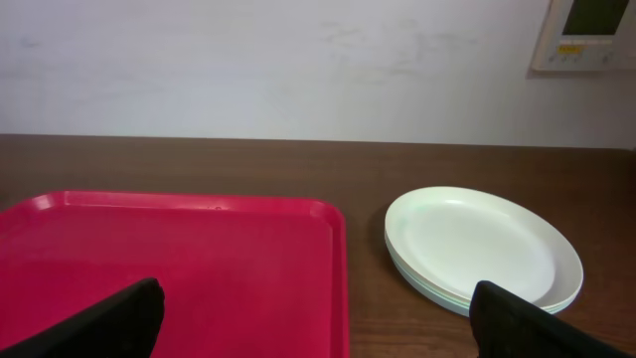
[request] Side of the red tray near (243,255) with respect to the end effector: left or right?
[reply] I'd say left.
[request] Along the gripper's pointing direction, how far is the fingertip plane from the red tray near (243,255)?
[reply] It's 20.7 cm.
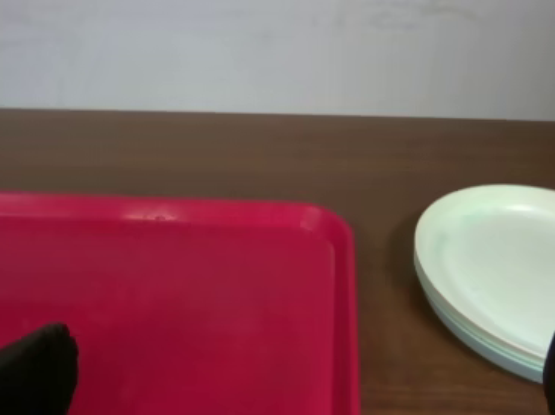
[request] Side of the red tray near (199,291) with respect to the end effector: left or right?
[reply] I'd say left.
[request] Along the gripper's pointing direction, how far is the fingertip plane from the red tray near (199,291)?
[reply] It's 20.5 cm.
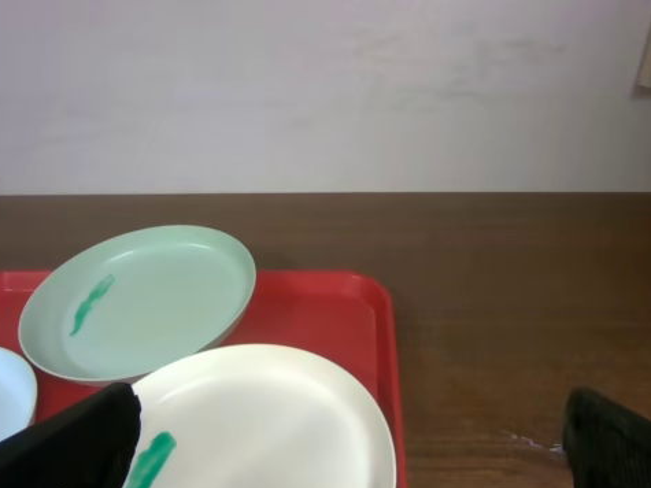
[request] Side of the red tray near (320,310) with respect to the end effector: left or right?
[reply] I'd say left.
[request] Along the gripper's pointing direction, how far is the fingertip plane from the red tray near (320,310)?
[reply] It's 25.9 cm.
